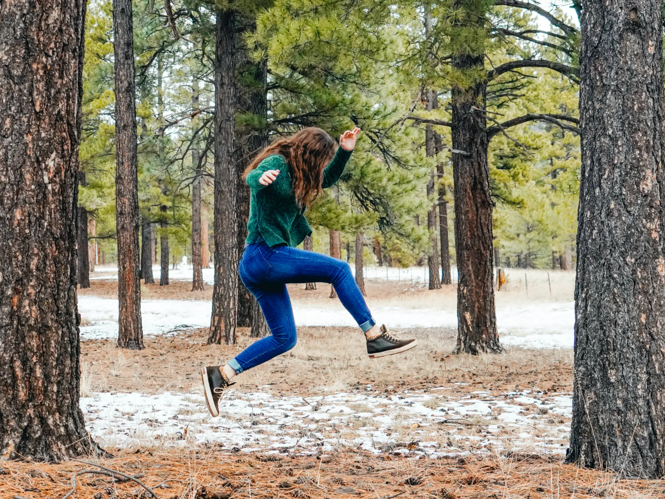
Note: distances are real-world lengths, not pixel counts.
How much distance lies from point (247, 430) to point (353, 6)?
537cm

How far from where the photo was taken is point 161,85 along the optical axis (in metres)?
23.2

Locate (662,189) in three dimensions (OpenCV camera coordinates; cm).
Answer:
(200, -36, 364)

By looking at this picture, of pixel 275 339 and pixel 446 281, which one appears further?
pixel 446 281

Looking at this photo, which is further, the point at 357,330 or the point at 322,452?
the point at 357,330

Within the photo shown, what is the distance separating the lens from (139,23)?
13510 mm

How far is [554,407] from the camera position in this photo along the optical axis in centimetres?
602

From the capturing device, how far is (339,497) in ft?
9.69

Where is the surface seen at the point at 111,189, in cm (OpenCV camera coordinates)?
(-798, -215, 2102)

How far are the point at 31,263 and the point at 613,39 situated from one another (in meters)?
3.69

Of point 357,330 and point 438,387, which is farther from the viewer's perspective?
point 357,330

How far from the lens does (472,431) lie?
4957 millimetres

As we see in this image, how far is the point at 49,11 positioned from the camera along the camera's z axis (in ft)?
10.7

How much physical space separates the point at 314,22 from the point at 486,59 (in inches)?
388

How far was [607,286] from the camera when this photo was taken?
361cm

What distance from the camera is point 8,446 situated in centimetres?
305

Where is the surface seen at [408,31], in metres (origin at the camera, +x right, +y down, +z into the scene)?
(2.00, -5.80, 15.72)

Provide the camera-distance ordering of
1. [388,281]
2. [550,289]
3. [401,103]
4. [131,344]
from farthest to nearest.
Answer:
[388,281], [550,289], [401,103], [131,344]

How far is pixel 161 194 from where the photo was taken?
23.6 meters

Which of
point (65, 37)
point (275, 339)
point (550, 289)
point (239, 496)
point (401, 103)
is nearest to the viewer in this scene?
point (239, 496)

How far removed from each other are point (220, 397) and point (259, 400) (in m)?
2.40

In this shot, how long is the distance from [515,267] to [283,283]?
4973 cm

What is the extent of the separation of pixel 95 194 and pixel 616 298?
18862mm
